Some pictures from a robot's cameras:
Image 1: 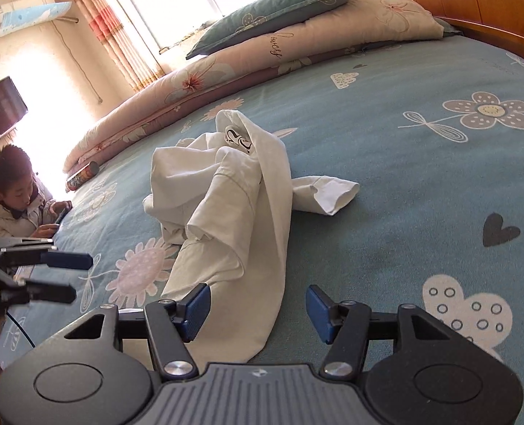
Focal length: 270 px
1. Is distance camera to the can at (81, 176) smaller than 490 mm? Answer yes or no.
No
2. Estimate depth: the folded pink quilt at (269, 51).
About 789 mm
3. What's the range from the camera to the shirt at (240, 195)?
About 207 mm
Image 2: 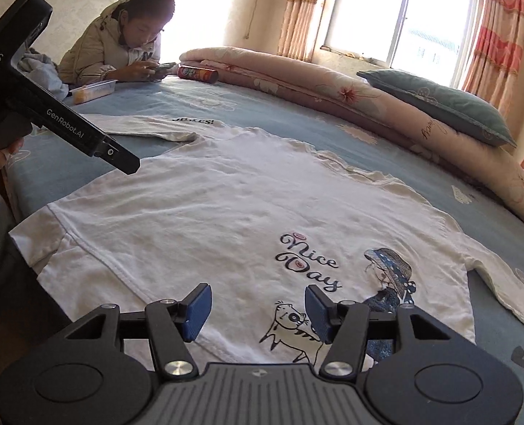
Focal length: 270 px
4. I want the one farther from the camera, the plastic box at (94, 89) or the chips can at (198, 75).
The chips can
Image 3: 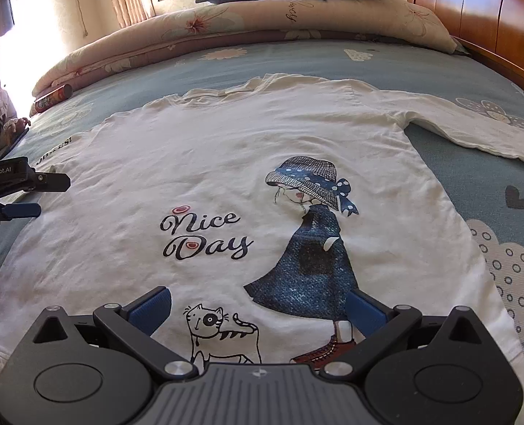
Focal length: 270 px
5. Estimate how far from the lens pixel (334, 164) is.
About 240 mm
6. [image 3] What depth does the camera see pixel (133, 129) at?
About 380 mm
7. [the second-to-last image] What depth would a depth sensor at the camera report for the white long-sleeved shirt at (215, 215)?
About 287 mm
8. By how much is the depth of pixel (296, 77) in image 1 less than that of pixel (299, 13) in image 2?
1426 mm
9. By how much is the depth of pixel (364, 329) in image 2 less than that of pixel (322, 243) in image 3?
108 mm
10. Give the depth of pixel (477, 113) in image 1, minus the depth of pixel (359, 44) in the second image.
-1926 mm
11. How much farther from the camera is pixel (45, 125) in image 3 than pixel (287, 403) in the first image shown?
555 mm
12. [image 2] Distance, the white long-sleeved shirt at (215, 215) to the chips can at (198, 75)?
About 1079 mm
